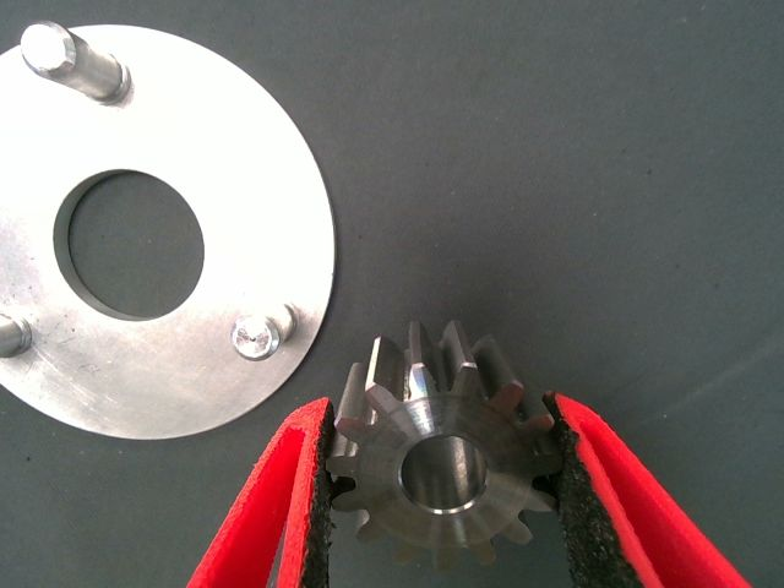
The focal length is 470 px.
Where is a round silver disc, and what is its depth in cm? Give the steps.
Pixel: (194, 125)
Endpoints: (167, 34), (167, 436)
Span in the image = 436 − 34 = 402 px
True span ≈ 13.2 cm
Depth = focal length × true span ÷ span in the image = 470 × 13.2 ÷ 402 = 15.4 cm
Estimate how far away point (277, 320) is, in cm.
15.4
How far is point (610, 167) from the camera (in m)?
0.160
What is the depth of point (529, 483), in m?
0.082
